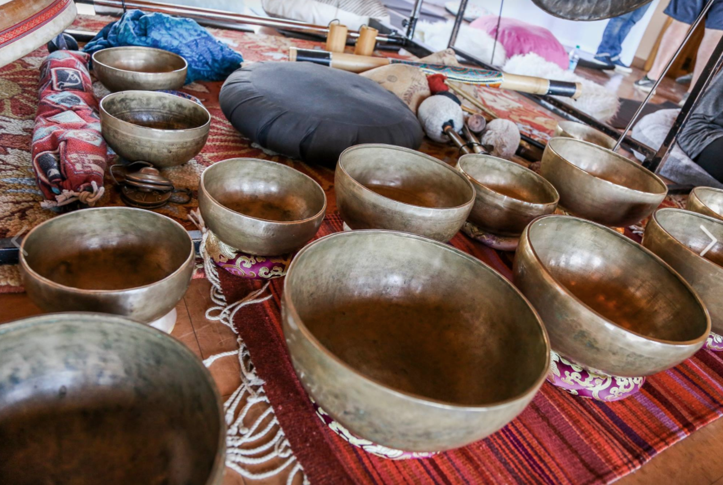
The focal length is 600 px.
* **real distance the wooden flute at column 440, row 68 to the blue crumpled fabric at column 171, row 40:** 59.2 centimeters
* **viewer distance to the wooden flute at column 440, row 68:** 139.1 centimeters
* **depth to the blue crumpled fabric at column 171, row 40:** 121.6 centimeters
* **direct distance the large bronze singing bowl at column 410, row 339–the black round meditation cushion at column 314, row 110:** 47.8 centimeters
